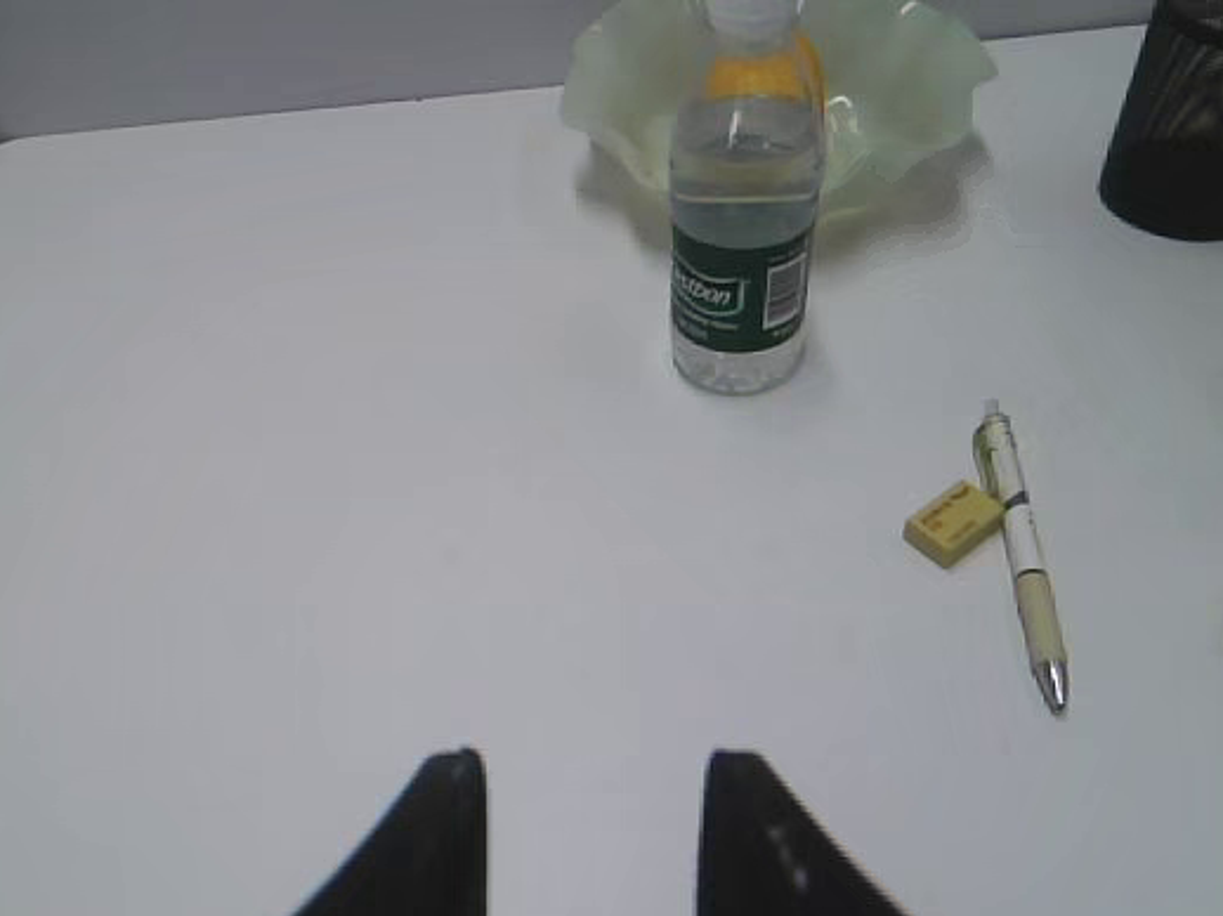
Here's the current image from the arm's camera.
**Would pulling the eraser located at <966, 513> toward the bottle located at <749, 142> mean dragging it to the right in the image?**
no

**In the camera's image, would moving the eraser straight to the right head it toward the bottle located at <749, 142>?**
no

